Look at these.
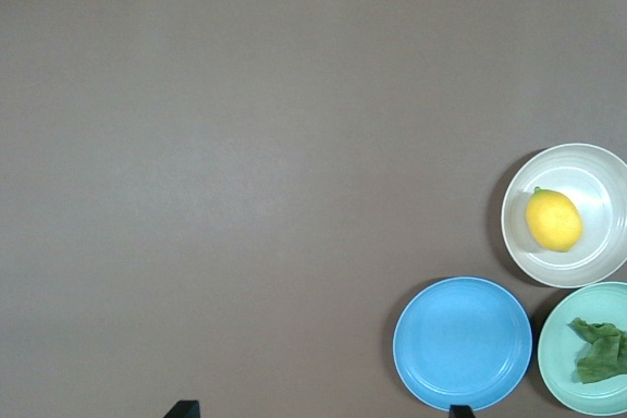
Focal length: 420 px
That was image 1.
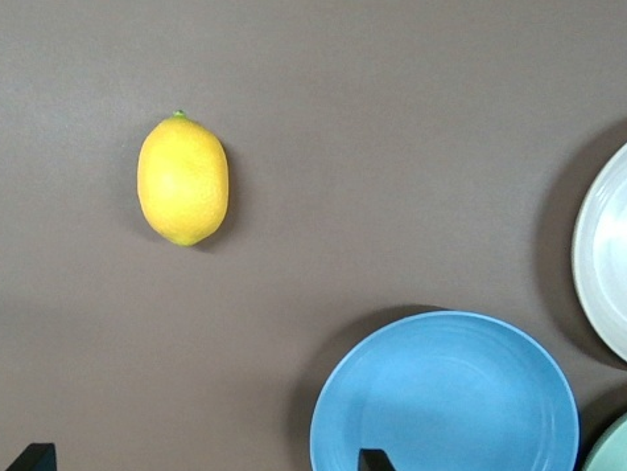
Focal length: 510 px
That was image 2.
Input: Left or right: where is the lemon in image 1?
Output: Right
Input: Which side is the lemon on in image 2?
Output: Left
